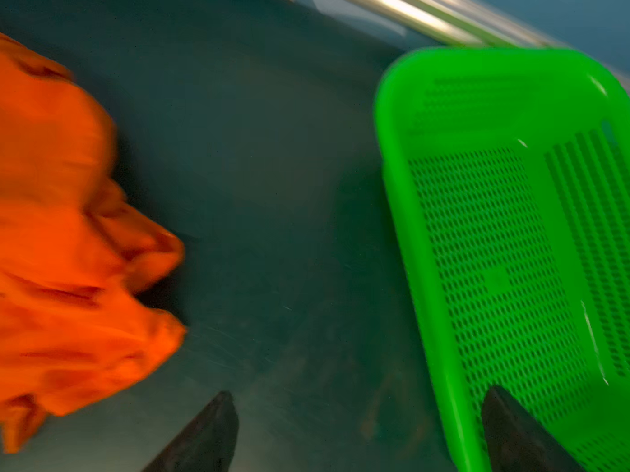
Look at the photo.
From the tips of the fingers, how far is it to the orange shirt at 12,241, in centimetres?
About 23.1 centimetres
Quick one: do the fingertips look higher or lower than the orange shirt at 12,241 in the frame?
Lower
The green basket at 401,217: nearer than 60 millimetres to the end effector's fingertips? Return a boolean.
False
